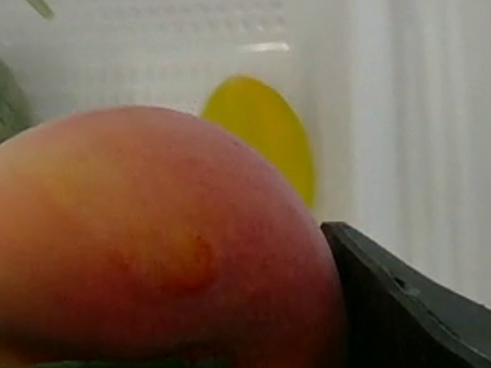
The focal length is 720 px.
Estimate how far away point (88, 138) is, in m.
0.107
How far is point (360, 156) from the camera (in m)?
0.296
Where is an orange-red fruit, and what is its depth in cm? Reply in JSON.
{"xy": [127, 233], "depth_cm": 9.5}
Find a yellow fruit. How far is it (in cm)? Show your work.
Pixel: (250, 107)
Edges: (218, 86), (315, 167)
Apparent span = √((315 − 218)² + (167 − 86)²) = 126 px
Real span ≈ 6.6 cm
Distance = focal length × real span ÷ apparent span = 720 × 6.6 ÷ 126 = 37.7 cm
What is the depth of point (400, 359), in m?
0.101
